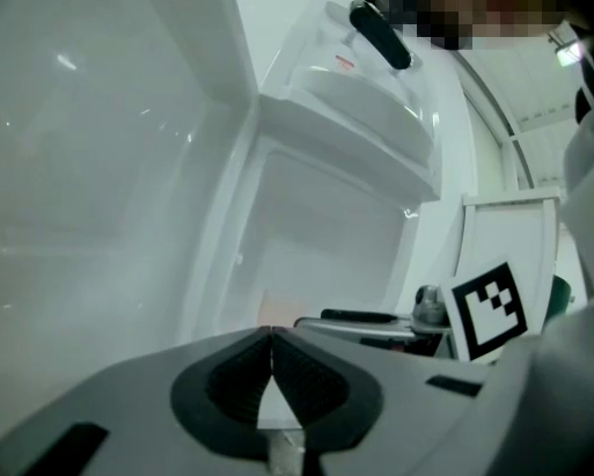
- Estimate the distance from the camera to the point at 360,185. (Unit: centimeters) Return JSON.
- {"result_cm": 23.2}
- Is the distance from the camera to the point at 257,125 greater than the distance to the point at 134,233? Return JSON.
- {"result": true}
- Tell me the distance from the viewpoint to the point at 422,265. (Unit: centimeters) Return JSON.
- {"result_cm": 59.8}
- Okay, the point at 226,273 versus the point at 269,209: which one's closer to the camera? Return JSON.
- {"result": "point at 226,273"}
